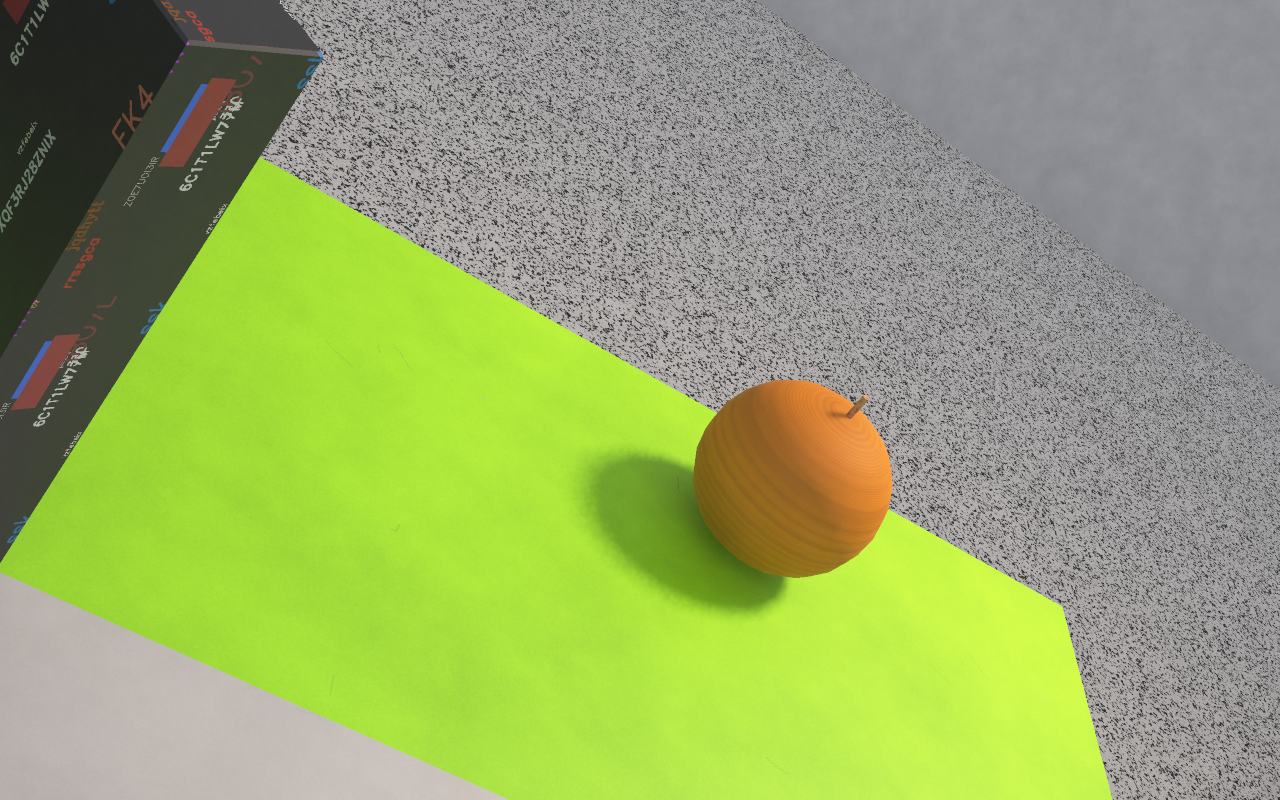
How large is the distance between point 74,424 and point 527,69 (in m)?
2.28

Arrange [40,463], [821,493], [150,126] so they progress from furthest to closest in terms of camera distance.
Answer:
[821,493]
[40,463]
[150,126]

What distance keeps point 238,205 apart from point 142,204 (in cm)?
27.4

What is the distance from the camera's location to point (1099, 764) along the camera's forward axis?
77.2 centimetres

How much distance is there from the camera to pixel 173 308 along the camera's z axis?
62.8cm

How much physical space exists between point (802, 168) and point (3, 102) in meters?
2.67

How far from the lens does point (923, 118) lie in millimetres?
3541

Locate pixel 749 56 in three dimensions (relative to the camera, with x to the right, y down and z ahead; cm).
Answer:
(18.2, -57.1, 326.3)

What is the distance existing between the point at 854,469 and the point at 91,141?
0.34 m

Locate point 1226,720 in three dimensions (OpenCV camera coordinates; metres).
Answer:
(0.763, 0.417, 2.557)

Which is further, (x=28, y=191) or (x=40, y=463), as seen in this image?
(x=40, y=463)

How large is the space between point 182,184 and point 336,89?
1.97 metres

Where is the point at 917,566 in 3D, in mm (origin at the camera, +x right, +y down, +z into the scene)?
(113, 68, 799)

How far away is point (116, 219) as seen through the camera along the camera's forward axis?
16.55 inches

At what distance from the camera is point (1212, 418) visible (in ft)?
10.98

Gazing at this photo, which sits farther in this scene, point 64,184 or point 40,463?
point 40,463

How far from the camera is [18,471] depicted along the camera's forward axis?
0.47m

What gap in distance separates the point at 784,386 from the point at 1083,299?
2781 mm

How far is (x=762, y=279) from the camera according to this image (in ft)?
8.78

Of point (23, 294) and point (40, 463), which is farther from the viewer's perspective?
point (40, 463)

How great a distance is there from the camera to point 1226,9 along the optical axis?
335.8 cm

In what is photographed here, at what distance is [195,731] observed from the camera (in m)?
0.51

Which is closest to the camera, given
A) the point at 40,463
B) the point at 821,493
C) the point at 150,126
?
the point at 150,126
